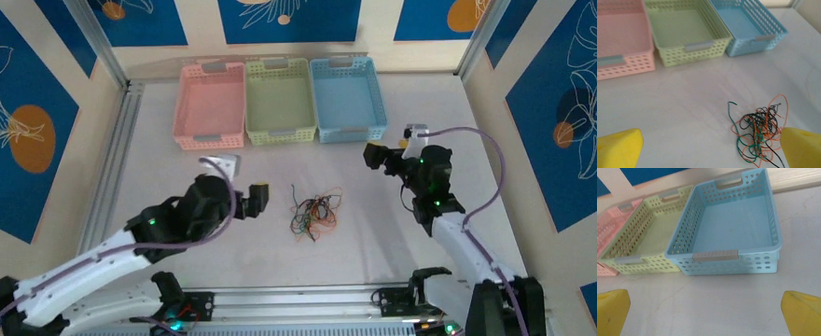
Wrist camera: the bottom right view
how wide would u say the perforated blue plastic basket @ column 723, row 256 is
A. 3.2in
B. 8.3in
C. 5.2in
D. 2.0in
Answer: B
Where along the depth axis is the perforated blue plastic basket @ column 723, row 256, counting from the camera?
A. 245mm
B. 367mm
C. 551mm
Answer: A
